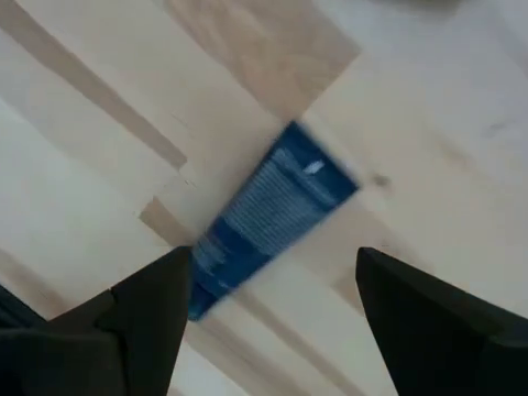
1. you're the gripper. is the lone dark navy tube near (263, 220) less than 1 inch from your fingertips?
no
